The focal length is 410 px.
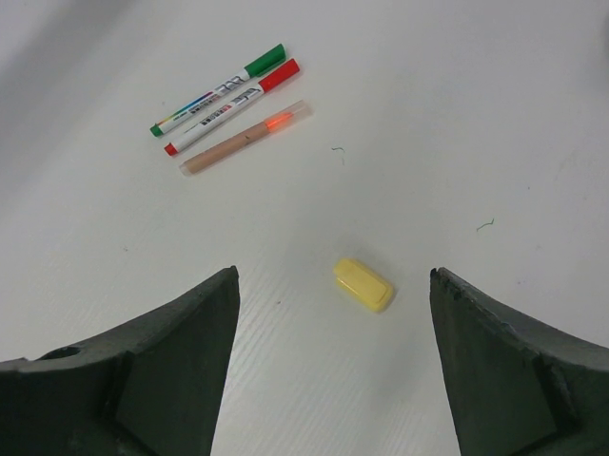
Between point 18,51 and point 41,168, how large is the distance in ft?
0.45

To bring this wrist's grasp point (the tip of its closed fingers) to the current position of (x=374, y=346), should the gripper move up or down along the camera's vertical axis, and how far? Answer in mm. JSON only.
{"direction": "down", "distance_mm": 68}

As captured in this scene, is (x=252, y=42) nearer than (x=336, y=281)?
No

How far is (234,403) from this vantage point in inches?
11.59

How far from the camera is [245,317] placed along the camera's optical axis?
313 mm

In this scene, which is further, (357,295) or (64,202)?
(64,202)

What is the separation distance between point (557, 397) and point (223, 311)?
0.311 feet

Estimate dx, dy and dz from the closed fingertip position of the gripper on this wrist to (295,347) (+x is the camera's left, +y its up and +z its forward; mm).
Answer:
(17, -70, 152)

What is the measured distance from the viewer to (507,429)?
78mm

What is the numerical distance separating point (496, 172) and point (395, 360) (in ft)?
0.56

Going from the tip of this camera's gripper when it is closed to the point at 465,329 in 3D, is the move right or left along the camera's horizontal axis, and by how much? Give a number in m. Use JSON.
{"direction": "right", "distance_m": 0.031}

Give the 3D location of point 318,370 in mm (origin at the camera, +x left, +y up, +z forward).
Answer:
(-10, -102, 294)

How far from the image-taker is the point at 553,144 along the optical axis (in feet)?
1.07

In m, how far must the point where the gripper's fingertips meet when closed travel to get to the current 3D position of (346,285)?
0.15

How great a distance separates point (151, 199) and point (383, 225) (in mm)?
193

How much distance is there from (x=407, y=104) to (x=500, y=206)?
0.12 metres

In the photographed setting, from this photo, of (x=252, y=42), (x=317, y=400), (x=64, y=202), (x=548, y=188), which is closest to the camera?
(x=317, y=400)

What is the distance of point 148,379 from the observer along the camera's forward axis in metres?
0.08

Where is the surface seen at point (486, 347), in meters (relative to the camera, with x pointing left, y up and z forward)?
(-0.041, -0.027, 0.089)

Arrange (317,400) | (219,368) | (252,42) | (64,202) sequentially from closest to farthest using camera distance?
(219,368) → (317,400) → (64,202) → (252,42)

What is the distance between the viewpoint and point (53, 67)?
0.41m

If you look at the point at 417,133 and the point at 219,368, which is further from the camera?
the point at 417,133

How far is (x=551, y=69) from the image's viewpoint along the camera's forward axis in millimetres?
348

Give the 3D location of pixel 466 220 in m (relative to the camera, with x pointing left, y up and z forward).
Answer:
(-0.128, 0.006, 0.315)

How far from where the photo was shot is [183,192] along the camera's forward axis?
1.154 ft

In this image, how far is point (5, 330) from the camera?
0.33m

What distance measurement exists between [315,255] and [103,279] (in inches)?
6.64
